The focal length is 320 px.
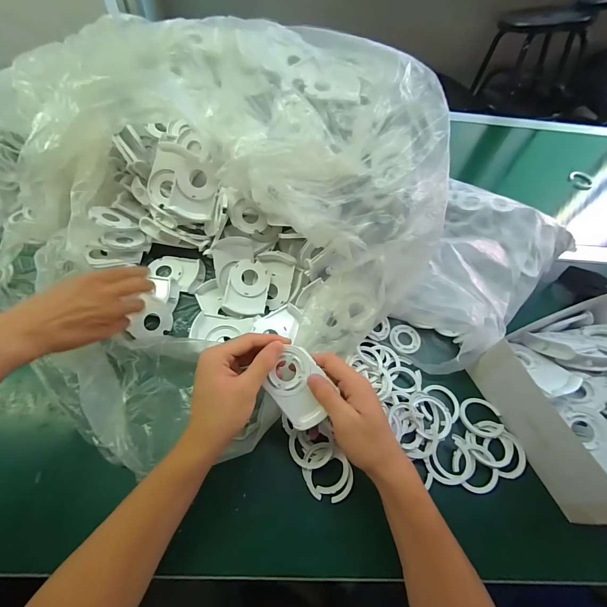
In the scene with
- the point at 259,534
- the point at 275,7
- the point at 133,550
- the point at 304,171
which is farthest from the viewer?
the point at 275,7

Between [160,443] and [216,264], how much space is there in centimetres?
23.5

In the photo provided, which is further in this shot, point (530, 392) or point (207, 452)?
point (530, 392)

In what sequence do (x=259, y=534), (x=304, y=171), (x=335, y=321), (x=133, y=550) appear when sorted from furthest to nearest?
(x=335, y=321), (x=304, y=171), (x=259, y=534), (x=133, y=550)

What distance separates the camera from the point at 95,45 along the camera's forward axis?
1.575 ft

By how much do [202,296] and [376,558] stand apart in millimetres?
374

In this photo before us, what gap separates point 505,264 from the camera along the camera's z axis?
454mm

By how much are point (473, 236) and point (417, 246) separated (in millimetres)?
139

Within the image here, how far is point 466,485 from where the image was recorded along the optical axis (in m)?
0.37

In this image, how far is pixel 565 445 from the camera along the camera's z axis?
337 mm

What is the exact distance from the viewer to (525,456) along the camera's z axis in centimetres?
38.9

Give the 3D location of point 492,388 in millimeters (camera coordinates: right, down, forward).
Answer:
(242, 108, 412)

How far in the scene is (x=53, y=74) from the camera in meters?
0.45

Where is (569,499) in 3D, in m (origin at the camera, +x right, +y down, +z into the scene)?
(0.291, 0.215, 0.353)

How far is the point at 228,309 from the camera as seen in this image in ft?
1.45

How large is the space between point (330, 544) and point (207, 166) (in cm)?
47.4

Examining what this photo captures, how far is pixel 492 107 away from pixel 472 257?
1.54 metres

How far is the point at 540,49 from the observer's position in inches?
57.13

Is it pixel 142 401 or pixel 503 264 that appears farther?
pixel 503 264

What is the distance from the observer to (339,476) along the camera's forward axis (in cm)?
35.5

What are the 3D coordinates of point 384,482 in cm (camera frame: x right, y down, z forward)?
(7.4, 16.3, 29.4)

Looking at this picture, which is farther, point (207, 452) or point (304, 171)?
point (304, 171)

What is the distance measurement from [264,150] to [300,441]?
1.106 feet
